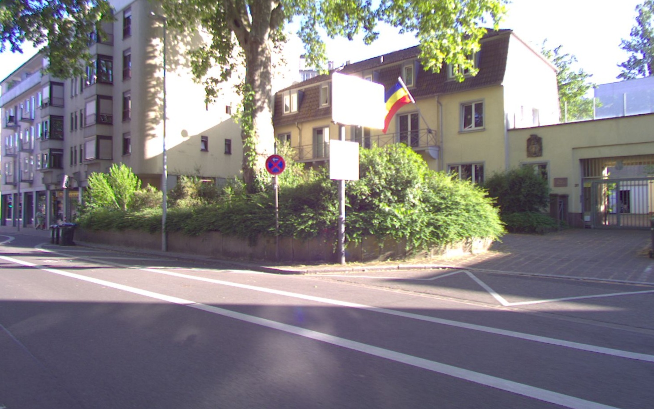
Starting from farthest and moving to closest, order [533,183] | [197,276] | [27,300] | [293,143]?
[293,143], [533,183], [197,276], [27,300]

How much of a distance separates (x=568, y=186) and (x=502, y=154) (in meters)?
3.45

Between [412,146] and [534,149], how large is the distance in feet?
23.1

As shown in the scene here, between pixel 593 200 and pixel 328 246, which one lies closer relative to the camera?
pixel 328 246

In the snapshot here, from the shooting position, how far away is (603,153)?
20.0m

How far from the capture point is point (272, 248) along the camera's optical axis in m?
13.0

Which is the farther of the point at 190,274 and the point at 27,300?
the point at 190,274

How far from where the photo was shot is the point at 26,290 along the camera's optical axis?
1017 cm

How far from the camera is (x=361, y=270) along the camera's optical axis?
1197cm

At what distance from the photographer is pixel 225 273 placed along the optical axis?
13.1 meters

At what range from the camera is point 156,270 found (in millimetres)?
14319

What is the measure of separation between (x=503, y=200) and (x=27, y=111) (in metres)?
45.6

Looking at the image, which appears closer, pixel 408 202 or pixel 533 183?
pixel 408 202

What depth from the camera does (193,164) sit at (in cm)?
2929

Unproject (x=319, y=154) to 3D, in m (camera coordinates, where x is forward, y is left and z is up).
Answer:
(31.84, 0.52, 3.54)

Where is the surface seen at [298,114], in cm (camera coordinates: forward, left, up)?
(3305, 215, 657)

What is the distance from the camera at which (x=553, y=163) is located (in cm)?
2140

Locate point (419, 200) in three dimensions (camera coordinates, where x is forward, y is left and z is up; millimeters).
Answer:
(12864, -2694, 126)

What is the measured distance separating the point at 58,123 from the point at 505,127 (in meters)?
33.8

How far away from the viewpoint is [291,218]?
13265 millimetres

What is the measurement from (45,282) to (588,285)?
41.8 ft

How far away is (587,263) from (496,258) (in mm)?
2368

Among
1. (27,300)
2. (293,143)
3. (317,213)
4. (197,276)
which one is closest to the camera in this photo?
(27,300)
